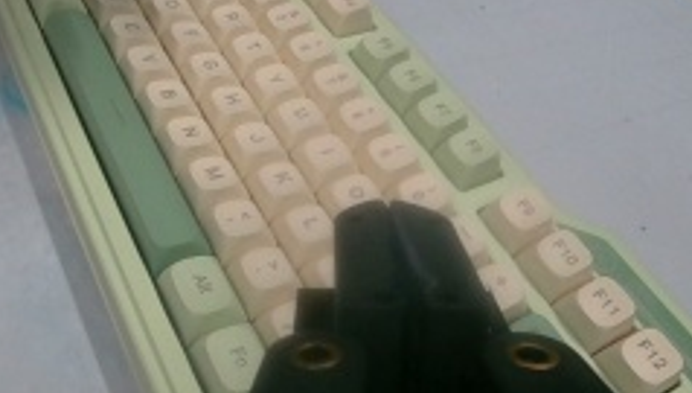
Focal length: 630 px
Input: Depth-wise, which is further back, the surface at (x=455, y=141) or the surface at (x=382, y=318)?
Output: The surface at (x=455, y=141).
Input: Okay, the surface at (x=222, y=347) versus the keys @ (x=289, y=187): which one's closer to the camera?
Output: The surface at (x=222, y=347).
Input: How far does the surface at (x=437, y=117) lie from the point of view of this shot? Measure in millimetres.
Output: About 223 mm.
Input: Check if the surface at (x=501, y=184) is closer to camera than the surface at (x=103, y=278).
Output: No.
Input: More than 110 mm between the camera and the surface at (x=141, y=129)?
Output: Yes.
Input: What distance is there between the surface at (x=222, y=347) and the keys @ (x=289, y=187)? Measure in millimetres.
Output: About 58 mm.
Input: Measure the surface at (x=437, y=117) to the surface at (x=455, y=141), straight line. Measure in millimetres.
Output: About 12 mm.
